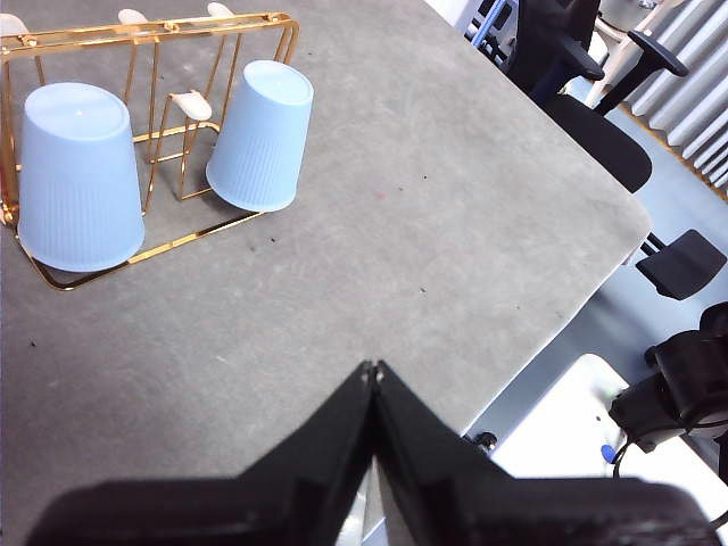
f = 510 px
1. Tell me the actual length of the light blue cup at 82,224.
Around 5.0 inches long.
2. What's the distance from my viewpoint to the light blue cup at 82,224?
Roughly 13.4 inches from the viewpoint.
